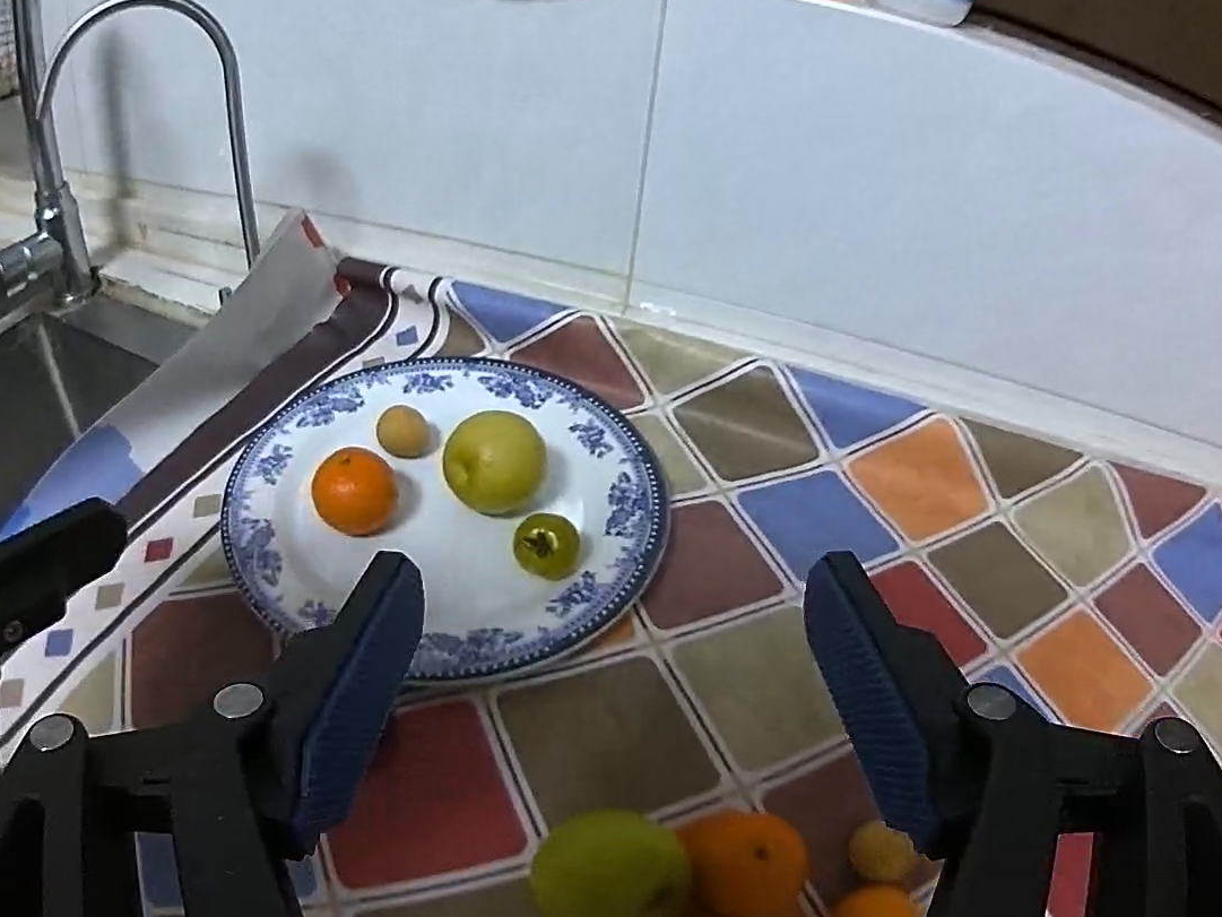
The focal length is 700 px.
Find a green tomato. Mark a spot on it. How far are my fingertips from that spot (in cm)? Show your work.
Where the fingertips would meet: at (619, 563), depth ≈ 12.9 cm
Green tomato: at (544, 541), depth ≈ 29.5 cm
Ahead = object depth - fingertip depth = 29.5 - 12.9 = 16.6 cm
Right of the fingertips ≈ -3.1 cm
Down from the fingertips ≈ 3.7 cm
Distance = sqrt(ahead^2 + right^2 + down^2) = sqrt(16.6^2 + (-3.1)^2 + 3.7^2) = 17.3 cm
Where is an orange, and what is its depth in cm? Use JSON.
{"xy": [355, 484], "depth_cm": 29.9}
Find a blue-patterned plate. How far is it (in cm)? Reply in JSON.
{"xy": [493, 617], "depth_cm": 27.9}
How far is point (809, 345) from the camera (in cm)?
40.9
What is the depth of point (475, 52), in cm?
38.2
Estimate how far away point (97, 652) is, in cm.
22.9
